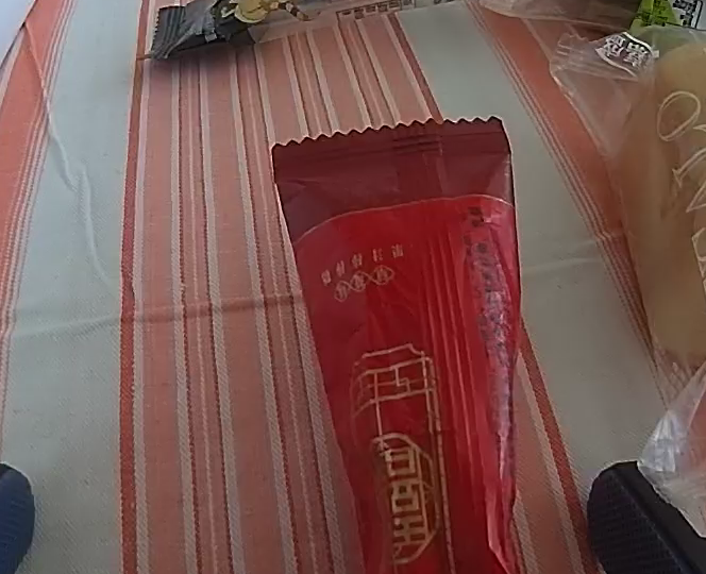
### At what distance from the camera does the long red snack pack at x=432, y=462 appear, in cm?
Around 8.5 centimeters.

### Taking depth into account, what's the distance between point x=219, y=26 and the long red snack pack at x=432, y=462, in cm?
Around 13.8 centimeters.

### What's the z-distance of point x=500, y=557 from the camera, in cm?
Around 7.7 centimeters.

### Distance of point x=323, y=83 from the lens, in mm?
Around 180 millimeters.

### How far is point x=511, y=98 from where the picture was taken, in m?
Around 0.180 meters.

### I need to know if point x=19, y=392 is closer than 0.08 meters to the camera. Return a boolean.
False

